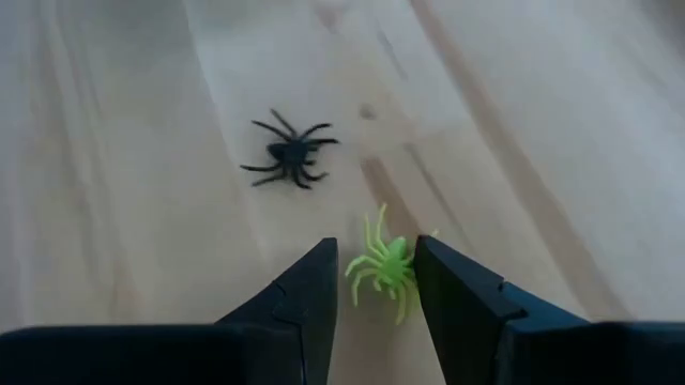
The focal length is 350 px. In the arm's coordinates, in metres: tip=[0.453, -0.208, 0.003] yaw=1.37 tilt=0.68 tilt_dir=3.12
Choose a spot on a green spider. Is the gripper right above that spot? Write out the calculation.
Green spider: pixel (391, 261)
Spot straight below the gripper: (384, 253)
Offset right in the picture ≈ 0.003 m
Offset up in the picture ≈ -0.003 m
Picture right, in the arm's axes = (cos(yaw), sin(yaw)) = (cos(1.37), sin(1.37)) = (0.199, 0.980)
Picture up, in the arm's axes = (-sin(yaw), cos(yaw)) = (-0.980, 0.199)
Move = offset right · picture right + offset up · picture up = 0.003 · (0.199, 0.980) + (-0.003) · (-0.980, 0.199) = (0.004, 0.002) m
Goal = tip + move = (0.453, -0.208) + (0.004, 0.002) = (0.457, -0.206) m
Distance to move = √(0.004² + 0.002²) = 0.004 m
Lined up (within 0.02 m)? 0.004 < 0.02, so yes
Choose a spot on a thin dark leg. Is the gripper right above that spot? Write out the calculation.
Thin dark leg: pixel (274, 129)
Spot straight below the gripper: (384, 253)
Offset right in the picture ≈ -0.040 m
Offset up in the picture ≈ 0.046 m
Picture right, in the arm's axes = (cos(yaw), sin(yaw)) = (cos(1.37), sin(1.37)) = (0.199, 0.980)
Picture up, in the arm's axes = (-sin(yaw), cos(yaw)) = (-0.980, 0.199)
Move = offset right · picture right + offset up · picture up = -0.040 · (0.199, 0.980) + 0.046 · (-0.980, 0.199) = (-0.053, -0.030) m
Goal = tip + move = (0.453, -0.208) + (-0.053, -0.030) = (0.400, -0.238) m
Distance to move = √((-0.053)² + (-0.030)²) = 0.061 m
Lined up (within 0.02 m)? 0.061 ≥ 0.02, so no
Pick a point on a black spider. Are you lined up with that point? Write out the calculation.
Black spider: pixel (289, 151)
Spot straight below the gripper: (384, 253)
Offset right in the picture ≈ -0.033 m
Offset up in the picture ≈ 0.037 m
Picture right, in the arm's axes = (cos(yaw), sin(yaw)) = (cos(1.37), sin(1.37)) = (0.199, 0.980)
Picture up, in the arm's axes = (-sin(yaw), cos(yaw)) = (-0.980, 0.199)
Move = offset right · picture right + offset up · picture up = -0.033 · (0.199, 0.980) + 0.037 · (-0.980, 0.199) = (-0.043, -0.025) m
Goal = tip + move = (0.453, -0.208) + (-0.043, -0.025) = (0.410, -0.233) m
Distance to move = √((-0.043)² + (-0.025)²) = 0.050 m
Lined up (within 0.02 m)? 0.050 ≥ 0.02, so no
